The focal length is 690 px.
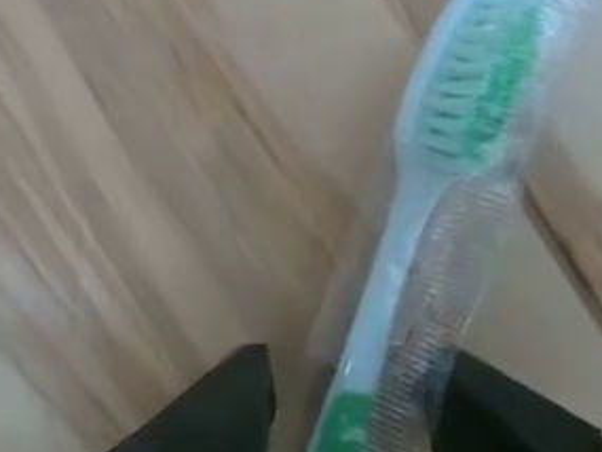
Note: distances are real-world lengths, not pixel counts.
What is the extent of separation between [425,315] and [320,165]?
2.7 centimetres

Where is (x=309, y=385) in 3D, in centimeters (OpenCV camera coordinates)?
(0.1, 2.4, 10.0)

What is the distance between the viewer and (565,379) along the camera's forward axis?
104 mm

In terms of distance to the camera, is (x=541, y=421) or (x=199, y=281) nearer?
(x=541, y=421)

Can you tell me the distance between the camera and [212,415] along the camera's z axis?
0.077m

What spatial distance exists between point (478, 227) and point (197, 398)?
0.043 meters

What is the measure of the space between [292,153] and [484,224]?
2.9 cm

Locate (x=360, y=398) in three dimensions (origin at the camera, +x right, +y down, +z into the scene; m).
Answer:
(0.007, 0.022, 0.086)

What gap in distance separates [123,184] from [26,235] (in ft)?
0.051

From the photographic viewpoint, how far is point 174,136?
98 mm

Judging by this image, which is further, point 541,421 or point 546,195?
point 546,195

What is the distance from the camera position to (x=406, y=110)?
0.089 metres

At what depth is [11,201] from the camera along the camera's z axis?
0.316ft

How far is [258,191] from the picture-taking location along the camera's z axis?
10.0 centimetres

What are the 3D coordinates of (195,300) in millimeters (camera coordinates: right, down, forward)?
(-15, 11, 99)

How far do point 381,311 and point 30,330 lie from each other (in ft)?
0.164

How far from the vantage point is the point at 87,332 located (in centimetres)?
9.7

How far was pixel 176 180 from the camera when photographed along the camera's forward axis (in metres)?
0.098

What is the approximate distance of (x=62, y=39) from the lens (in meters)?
0.097

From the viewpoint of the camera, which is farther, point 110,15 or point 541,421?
point 110,15

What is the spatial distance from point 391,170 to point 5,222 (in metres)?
0.056
